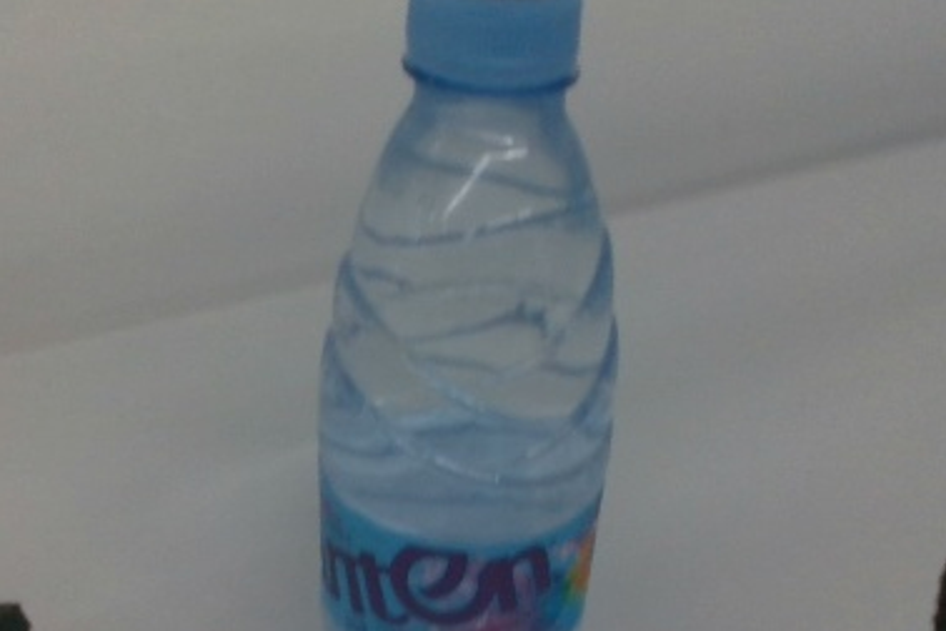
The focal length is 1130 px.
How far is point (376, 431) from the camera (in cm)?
23.0
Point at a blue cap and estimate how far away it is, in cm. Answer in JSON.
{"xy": [494, 11], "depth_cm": 19.3}
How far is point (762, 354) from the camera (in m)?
0.405
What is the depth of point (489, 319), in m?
0.217
